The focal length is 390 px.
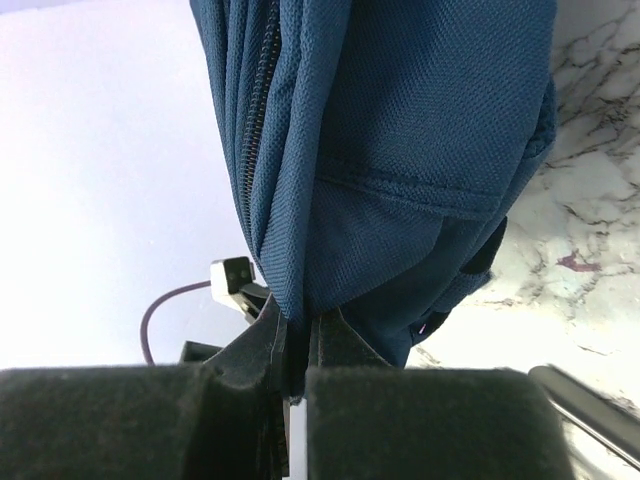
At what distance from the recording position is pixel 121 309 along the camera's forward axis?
663mm

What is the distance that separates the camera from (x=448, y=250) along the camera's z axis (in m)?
0.122

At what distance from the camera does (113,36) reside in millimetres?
657

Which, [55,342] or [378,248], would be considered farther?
[55,342]

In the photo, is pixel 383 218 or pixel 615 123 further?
pixel 615 123

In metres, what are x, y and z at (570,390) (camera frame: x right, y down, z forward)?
(0.170, 0.102, 0.267)

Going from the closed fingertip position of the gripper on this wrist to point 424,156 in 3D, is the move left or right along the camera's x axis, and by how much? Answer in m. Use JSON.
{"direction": "right", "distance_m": 0.033}

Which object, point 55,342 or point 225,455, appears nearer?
point 225,455

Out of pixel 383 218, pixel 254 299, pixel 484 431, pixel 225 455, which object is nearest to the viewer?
pixel 484 431

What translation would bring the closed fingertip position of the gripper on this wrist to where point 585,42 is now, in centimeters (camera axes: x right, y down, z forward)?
(13.8, -12.1, 4.7)

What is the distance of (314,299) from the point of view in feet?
0.366

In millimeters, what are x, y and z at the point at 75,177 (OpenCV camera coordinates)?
(-409, -108, 639)

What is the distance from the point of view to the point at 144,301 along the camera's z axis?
0.675 meters

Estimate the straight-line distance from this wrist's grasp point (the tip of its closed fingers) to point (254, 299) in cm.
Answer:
28.0

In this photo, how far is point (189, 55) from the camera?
0.696 m

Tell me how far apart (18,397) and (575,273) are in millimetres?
282

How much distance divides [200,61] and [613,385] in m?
0.740

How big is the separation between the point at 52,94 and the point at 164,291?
1.209ft

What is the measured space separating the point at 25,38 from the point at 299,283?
769 millimetres

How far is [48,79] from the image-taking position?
62.6 centimetres

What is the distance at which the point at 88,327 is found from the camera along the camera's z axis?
646 millimetres

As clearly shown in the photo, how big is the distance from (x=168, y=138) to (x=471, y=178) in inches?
26.73

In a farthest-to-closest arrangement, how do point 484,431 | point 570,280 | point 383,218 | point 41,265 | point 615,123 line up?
point 41,265 → point 570,280 → point 615,123 → point 383,218 → point 484,431

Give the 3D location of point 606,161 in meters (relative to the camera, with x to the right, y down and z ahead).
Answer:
(0.151, -0.043, 0.206)

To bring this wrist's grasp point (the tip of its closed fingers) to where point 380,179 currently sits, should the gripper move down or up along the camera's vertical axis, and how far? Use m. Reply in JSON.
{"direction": "up", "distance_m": 0.037}

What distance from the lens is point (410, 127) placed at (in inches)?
4.23

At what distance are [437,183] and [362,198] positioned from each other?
0.021 metres
